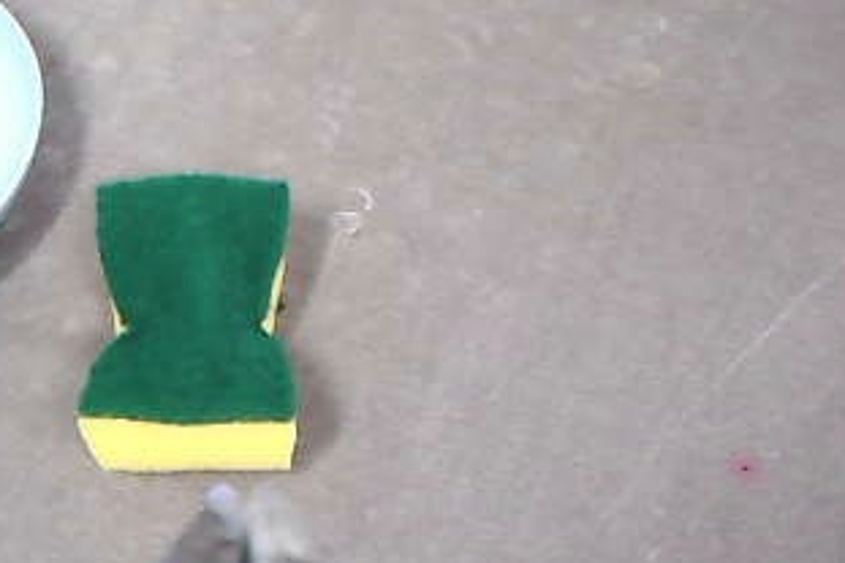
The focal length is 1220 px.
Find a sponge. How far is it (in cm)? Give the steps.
Location: (191, 322)
Edge pixels: (187, 175), (187, 469)
Apparent span = 469 - 175 = 294 px
Real span ≈ 10.0 cm
Distance = focal length * real span / apparent span = 1220 * 10.0 / 294 = 41.5 cm
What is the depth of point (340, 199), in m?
0.459
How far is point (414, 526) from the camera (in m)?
0.382
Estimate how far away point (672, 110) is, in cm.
47.8
